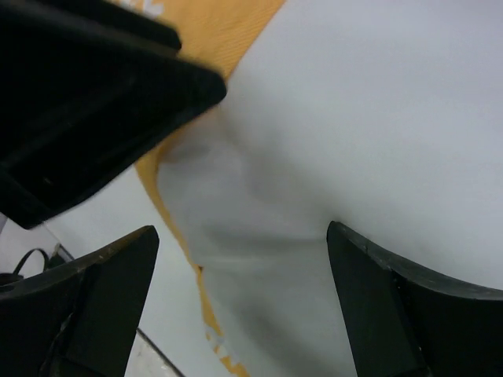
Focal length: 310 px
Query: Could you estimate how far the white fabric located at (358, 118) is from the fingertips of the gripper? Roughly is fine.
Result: 3 inches
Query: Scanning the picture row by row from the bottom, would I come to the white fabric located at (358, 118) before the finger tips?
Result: no
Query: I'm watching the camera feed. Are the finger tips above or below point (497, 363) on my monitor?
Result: above
